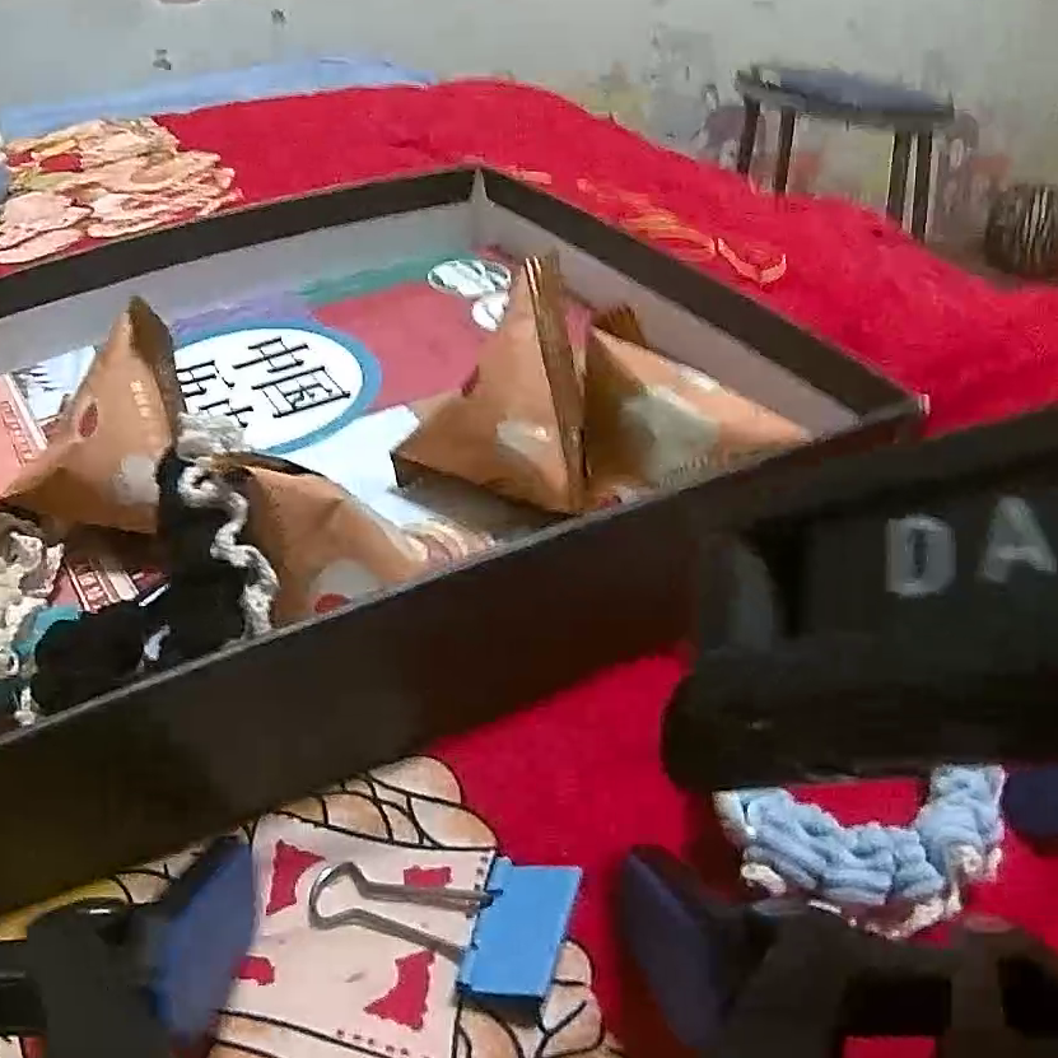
Which is nearer to us in this shot, the blue stool or the shallow black box? Return JSON.
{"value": "shallow black box"}
Does a 2.6 cm opening suffice to grasp the blue binder clip across its width? Return JSON.
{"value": true}
Camera distance of the blue binder clip? (in centimetres) Return JSON.
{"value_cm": 15.2}
